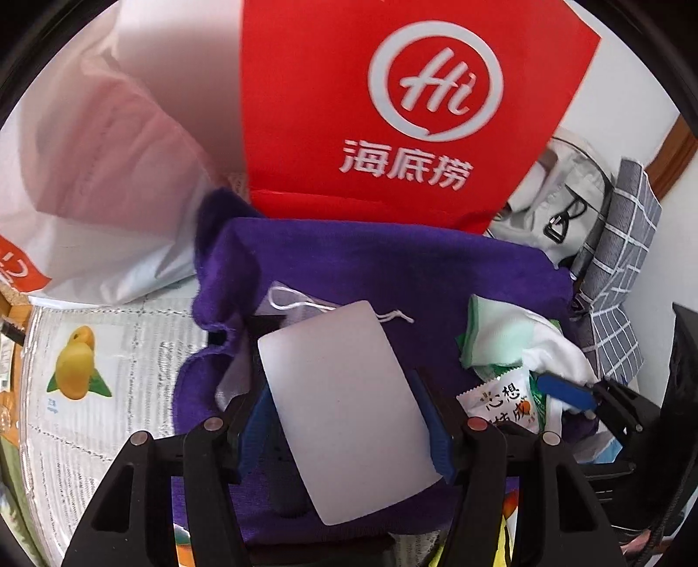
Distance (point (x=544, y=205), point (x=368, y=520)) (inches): 12.7
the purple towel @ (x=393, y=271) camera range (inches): 8.8
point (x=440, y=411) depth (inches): 3.3
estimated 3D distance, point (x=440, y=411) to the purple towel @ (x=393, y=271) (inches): 6.0
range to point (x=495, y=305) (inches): 8.3
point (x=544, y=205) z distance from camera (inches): 8.6
